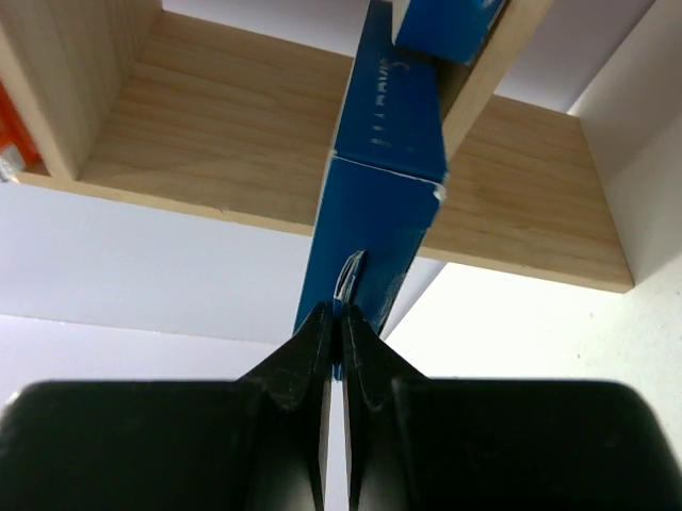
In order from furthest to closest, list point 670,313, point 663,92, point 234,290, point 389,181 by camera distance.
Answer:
point 234,290 → point 663,92 → point 670,313 → point 389,181

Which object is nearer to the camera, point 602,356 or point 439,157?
point 439,157

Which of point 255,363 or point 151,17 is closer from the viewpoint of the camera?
point 151,17

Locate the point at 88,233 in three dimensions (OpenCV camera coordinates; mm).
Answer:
(-392, -32, 653)

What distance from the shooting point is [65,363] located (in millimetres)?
845

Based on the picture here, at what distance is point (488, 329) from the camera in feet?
1.713

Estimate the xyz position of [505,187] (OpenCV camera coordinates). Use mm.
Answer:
(140, -55, 350)

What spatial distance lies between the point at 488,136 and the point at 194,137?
254 mm

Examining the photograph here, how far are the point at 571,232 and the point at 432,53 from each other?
0.239 metres

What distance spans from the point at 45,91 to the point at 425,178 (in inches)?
8.28

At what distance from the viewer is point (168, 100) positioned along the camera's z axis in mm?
311

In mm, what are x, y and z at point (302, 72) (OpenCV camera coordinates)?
(-32, -157, 363)

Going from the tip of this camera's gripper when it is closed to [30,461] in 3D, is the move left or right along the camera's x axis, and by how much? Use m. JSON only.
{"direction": "left", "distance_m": 0.020}

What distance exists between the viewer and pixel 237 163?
0.974ft

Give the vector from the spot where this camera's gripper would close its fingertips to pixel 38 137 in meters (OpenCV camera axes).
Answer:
(-0.164, -0.083, 0.081)

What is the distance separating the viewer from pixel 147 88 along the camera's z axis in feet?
1.025

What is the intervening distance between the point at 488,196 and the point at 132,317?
79.4cm

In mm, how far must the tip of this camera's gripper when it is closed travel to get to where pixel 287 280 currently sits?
612

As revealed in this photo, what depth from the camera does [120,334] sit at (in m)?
0.905

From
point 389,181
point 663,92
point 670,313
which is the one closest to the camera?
point 389,181

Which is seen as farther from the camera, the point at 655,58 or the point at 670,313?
the point at 655,58

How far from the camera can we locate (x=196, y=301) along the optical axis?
82.1 cm

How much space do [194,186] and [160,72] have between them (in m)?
0.114

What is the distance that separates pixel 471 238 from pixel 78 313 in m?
0.859

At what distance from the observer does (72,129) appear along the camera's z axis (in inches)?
9.72

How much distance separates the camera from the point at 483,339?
0.533m

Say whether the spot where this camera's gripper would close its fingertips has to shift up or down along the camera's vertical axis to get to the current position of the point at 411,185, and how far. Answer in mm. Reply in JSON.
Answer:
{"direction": "up", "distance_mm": 37}
